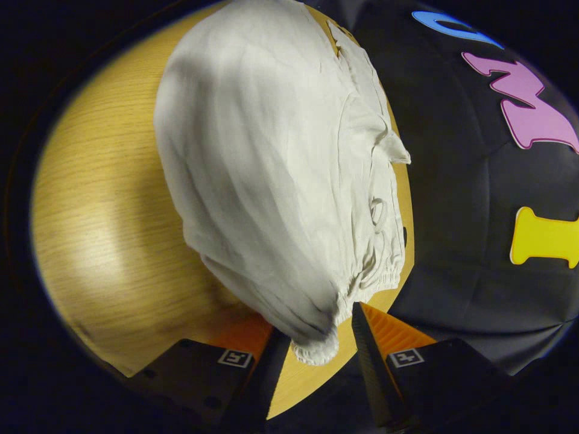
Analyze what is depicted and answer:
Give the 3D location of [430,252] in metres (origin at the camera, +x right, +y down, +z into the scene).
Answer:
(0.411, 0.120, 0.447)

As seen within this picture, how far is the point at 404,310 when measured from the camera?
0.443 m

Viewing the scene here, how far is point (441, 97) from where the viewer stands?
0.298 m

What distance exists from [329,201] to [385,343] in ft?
0.416

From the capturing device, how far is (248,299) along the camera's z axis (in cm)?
9.5

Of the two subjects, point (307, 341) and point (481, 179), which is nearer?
point (307, 341)

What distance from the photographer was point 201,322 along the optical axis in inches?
3.32

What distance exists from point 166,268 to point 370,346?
0.363ft

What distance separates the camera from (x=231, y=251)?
3.60 inches

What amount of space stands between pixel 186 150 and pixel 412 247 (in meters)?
0.587

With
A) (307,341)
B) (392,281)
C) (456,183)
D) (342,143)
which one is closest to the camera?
(307,341)

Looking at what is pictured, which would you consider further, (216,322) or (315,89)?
(315,89)

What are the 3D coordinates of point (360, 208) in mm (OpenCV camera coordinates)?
(74, -11, 191)

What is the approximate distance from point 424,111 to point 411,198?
30.4cm

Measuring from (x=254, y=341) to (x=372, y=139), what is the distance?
289 millimetres

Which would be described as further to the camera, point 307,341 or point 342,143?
point 342,143

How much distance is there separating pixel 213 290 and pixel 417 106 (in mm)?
635

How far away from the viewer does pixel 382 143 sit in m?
0.256

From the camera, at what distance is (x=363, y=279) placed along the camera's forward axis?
178mm

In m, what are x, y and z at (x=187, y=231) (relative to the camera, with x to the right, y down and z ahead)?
(-0.051, 0.008, 0.087)

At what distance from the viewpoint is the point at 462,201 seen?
345 millimetres

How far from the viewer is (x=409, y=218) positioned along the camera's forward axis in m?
0.448

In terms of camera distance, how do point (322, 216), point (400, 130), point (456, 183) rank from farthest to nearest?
point (400, 130) > point (456, 183) > point (322, 216)
